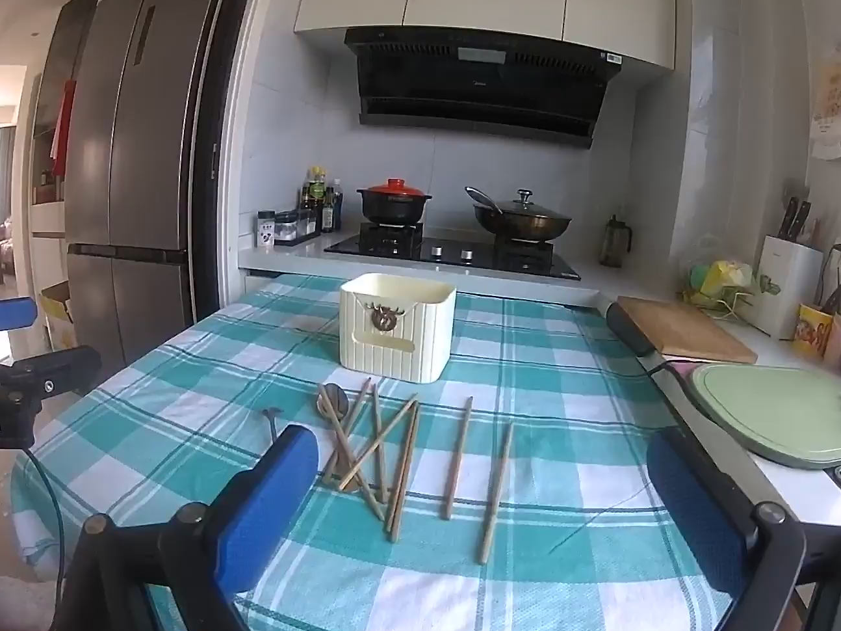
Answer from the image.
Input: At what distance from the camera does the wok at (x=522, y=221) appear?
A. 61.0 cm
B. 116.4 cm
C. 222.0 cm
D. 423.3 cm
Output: B. 116.4 cm
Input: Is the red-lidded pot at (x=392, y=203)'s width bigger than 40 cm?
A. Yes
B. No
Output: B. No
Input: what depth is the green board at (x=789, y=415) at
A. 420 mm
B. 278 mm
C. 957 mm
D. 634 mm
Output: A. 420 mm
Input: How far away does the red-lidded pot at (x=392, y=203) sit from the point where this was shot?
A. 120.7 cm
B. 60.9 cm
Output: A. 120.7 cm
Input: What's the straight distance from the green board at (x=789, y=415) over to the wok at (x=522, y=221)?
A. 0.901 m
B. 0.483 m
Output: A. 0.901 m
